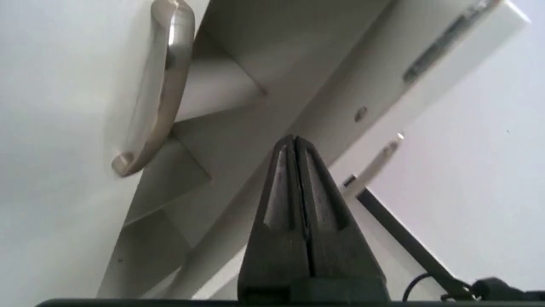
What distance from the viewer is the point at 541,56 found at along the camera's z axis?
0.641 metres

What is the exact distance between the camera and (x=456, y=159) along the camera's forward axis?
86.5 centimetres

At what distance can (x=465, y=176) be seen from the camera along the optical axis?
0.872 m
